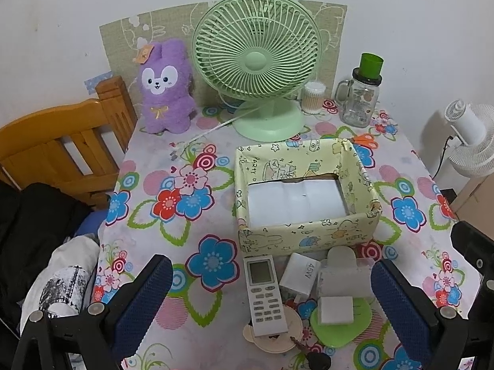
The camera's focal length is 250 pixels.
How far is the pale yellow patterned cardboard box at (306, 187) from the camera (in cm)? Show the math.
Physical size ≈ 17.5 cm
Edge pixels: (302, 141), (312, 250)
Size in pixels = √((312 - 302)² + (250 - 141)²) = 109 px
Depth = focal length × physical size / size in pixels = 250 × 17.5 / 109 = 40.1 cm
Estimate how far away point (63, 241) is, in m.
0.576
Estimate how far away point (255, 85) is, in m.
0.391
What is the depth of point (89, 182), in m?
0.701
